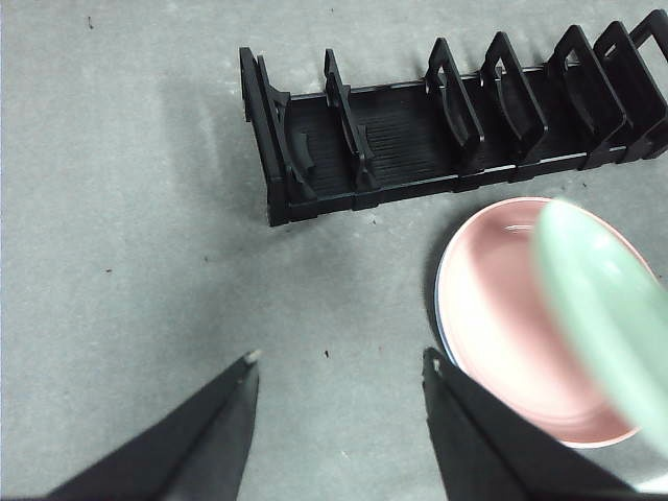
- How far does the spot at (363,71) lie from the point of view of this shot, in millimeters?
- Roughly 479 mm.
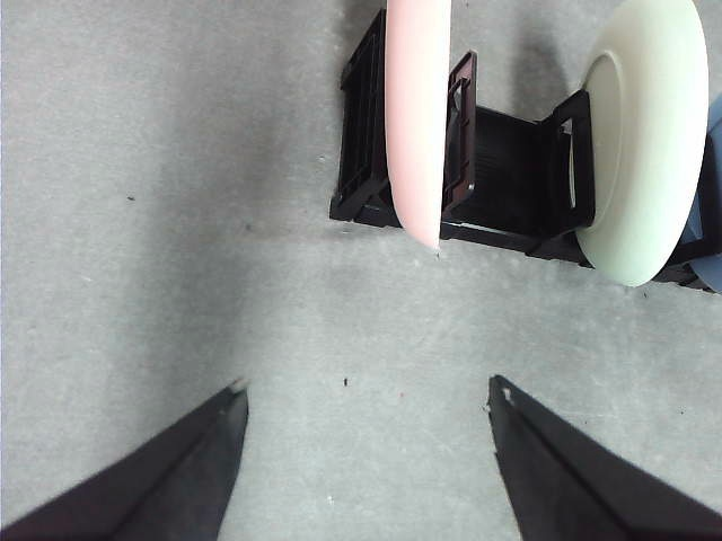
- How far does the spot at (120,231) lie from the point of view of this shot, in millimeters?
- Roughly 320 mm.
